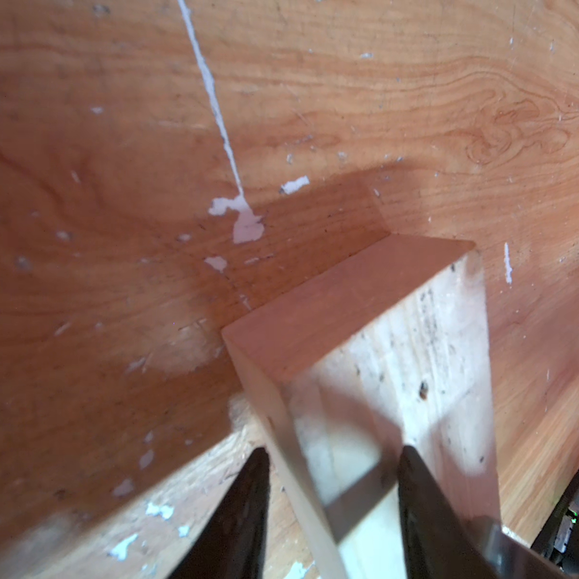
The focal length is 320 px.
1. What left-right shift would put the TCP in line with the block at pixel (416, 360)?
Maybe 0.023 m to the right.
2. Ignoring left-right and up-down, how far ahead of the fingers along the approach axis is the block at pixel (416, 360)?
0.009 m along the approach axis.
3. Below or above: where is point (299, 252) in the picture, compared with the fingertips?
In the picture, point (299, 252) is above the fingertips.
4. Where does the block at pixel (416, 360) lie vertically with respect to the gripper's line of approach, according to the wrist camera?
Around 0.029 m up, I think.
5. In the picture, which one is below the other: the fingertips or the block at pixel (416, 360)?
In the picture, the fingertips are below the block at pixel (416, 360).
